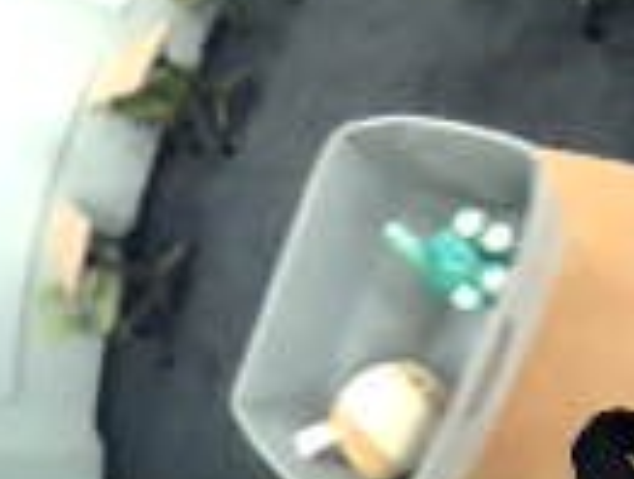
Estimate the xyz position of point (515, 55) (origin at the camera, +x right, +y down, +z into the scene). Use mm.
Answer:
(760, -715, 1255)

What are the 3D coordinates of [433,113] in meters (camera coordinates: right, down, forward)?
(0.464, -0.509, 1.431)

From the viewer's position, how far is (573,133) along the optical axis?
1071 mm

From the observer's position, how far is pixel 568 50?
3.691 ft

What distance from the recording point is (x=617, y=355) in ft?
0.982

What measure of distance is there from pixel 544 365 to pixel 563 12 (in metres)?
1.500

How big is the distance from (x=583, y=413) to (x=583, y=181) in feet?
0.819

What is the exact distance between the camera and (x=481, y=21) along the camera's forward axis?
1379 mm

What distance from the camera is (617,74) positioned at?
1.000 metres

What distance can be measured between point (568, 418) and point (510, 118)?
1.187m

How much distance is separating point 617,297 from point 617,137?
100.9cm

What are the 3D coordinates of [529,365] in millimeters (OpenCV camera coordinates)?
(225, 132, 351)

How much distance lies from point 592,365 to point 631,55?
1.305 meters

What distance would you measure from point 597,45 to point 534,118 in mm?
391

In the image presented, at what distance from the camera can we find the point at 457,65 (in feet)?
4.621

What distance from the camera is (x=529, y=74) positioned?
1.205 meters

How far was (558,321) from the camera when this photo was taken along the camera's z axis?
1.129 ft

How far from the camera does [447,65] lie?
143.7 cm
